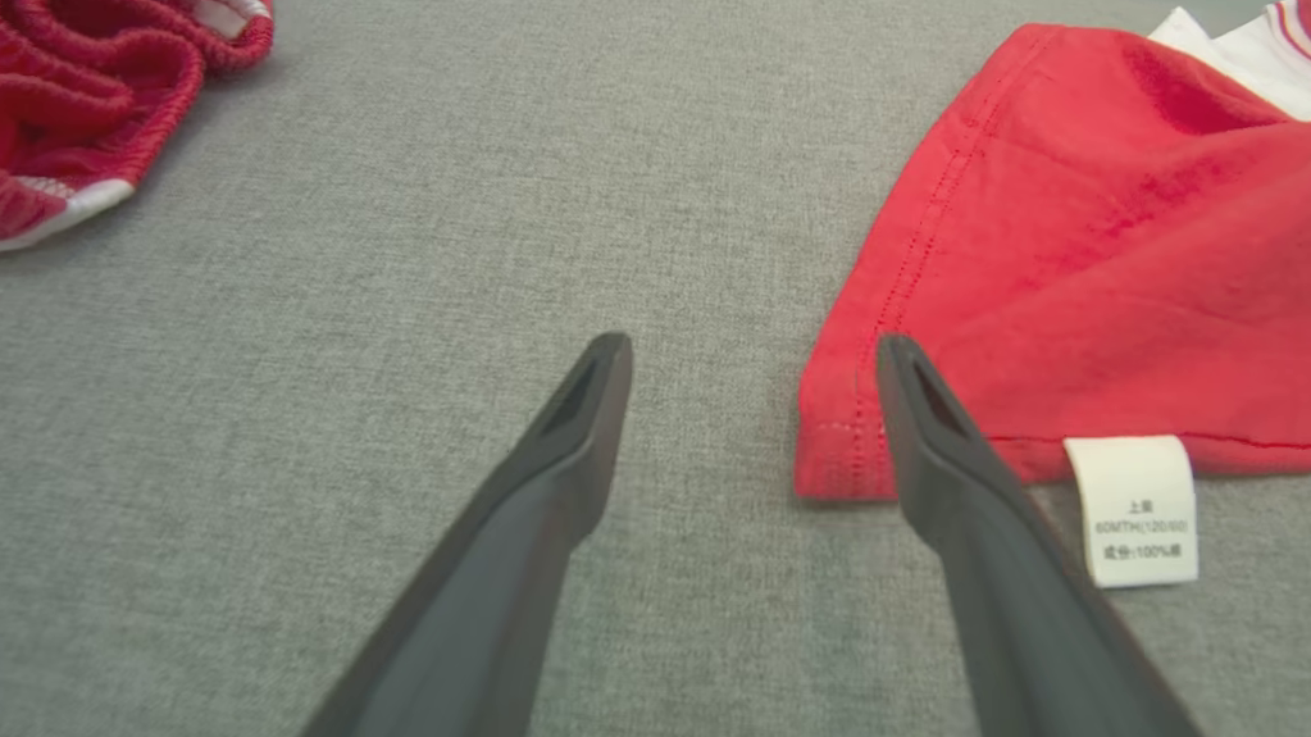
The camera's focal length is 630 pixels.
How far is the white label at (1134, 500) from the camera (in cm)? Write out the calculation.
Actual size ≈ 3.1 cm
Endpoints: (1126, 437), (1146, 586)
Apparent size = √((1146 - 1126)² + (586 - 437)²) = 150 px
Distance = focal length · actual size / apparent size = 630 · 3.1 / 150 = 13.0 cm
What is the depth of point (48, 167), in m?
0.167
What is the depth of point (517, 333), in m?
0.153
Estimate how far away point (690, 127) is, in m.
0.207
